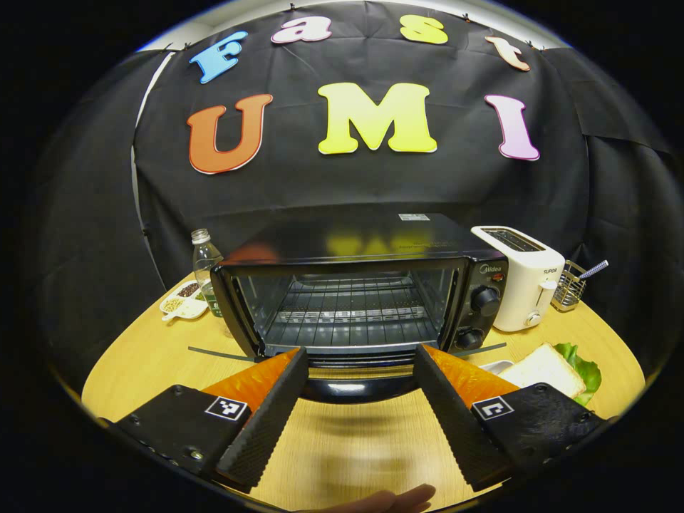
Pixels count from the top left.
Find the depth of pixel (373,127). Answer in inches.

22.2 in

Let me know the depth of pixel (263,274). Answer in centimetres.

22.2 cm

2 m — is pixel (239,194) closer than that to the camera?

Yep

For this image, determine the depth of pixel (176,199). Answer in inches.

24.4 in

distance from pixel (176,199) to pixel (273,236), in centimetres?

60.9 cm

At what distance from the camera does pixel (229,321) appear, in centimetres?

25.3 cm

